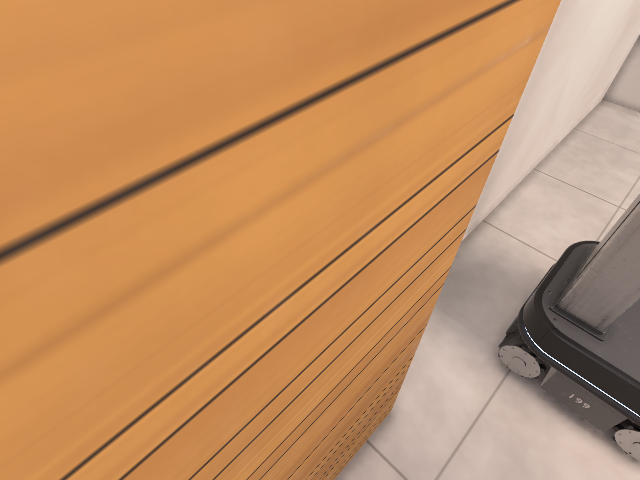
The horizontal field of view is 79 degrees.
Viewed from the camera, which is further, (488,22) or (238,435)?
(238,435)

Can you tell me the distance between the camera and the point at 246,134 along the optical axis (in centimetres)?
14.3

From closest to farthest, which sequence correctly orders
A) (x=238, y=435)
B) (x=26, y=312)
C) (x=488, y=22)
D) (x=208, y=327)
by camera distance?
(x=26, y=312), (x=208, y=327), (x=488, y=22), (x=238, y=435)

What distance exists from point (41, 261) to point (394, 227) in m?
0.240

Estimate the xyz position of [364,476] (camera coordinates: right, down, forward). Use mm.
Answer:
(103, 550, 906)

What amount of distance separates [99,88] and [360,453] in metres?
1.017

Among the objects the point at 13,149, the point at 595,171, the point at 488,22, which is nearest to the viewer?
the point at 13,149

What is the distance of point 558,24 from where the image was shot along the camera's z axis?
35.64 inches

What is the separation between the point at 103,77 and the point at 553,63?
124.7 cm

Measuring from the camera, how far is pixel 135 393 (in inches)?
6.97

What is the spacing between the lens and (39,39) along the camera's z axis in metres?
0.085

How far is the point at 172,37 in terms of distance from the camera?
105mm

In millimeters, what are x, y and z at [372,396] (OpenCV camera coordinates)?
(89, 267, 665)

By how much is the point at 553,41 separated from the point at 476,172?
0.801 m

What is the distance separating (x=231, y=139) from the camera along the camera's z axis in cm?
13.9

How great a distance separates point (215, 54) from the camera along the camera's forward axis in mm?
117

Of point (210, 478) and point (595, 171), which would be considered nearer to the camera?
point (210, 478)

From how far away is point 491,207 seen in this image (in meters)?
1.475

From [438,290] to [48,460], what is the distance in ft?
1.699

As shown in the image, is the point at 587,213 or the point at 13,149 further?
the point at 587,213

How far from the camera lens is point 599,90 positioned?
6.160 ft

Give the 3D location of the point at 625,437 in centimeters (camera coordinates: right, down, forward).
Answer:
(71.7, 46.3, 91.5)

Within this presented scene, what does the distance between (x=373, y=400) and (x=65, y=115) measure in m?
0.697
